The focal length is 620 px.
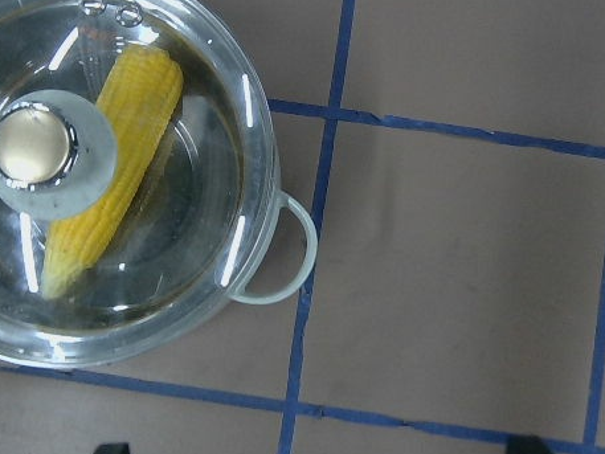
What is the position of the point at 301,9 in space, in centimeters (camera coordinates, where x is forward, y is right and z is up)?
(50.3, -0.1, 17.7)

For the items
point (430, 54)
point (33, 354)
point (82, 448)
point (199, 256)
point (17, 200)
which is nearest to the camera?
point (17, 200)

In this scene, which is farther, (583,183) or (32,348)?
(583,183)

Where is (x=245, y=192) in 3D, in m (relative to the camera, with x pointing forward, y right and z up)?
(0.366, -0.034, 0.021)

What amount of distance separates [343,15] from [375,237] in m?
0.18

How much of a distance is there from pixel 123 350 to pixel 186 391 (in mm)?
142

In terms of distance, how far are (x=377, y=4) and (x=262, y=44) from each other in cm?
9.9

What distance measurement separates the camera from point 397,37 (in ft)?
1.66

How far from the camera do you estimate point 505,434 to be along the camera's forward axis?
1.621 feet

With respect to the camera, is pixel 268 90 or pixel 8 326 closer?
pixel 8 326

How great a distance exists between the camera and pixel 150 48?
0.40m

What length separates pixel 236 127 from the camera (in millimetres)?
377

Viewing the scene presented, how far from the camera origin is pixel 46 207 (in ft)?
1.03

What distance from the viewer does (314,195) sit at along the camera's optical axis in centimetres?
49.5

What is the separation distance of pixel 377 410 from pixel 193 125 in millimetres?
263

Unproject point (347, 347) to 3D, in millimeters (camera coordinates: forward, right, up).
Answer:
(491, 36, -96)

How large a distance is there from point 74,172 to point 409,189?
280mm

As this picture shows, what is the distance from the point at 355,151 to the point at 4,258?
0.27 metres

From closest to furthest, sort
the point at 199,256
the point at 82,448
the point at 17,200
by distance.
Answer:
the point at 17,200
the point at 199,256
the point at 82,448

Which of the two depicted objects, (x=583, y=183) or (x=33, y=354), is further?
(x=583, y=183)

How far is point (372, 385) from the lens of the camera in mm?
490

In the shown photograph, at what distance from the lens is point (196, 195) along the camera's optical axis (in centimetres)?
44.6

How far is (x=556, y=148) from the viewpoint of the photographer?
20.05 inches
